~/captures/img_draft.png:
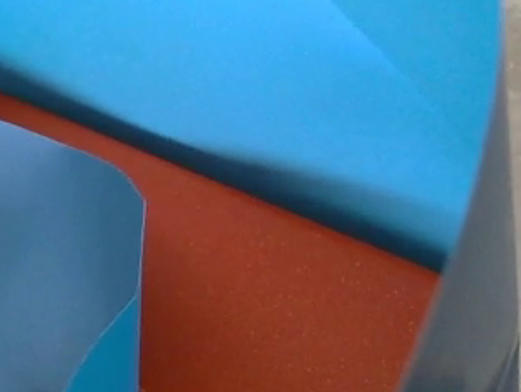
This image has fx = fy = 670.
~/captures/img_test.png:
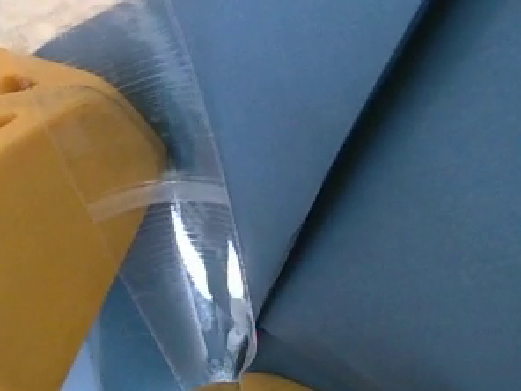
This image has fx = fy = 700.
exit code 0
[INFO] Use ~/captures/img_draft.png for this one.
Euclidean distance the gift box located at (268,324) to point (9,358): 1.7in
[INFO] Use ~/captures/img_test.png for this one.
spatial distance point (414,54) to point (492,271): 0.8in
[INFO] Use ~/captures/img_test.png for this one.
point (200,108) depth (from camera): 3.2in
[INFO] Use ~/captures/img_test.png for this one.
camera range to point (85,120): 3.1in
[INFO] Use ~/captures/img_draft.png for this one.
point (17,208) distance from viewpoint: 4.7in
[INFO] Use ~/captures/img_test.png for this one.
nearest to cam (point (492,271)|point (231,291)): Point (492,271)
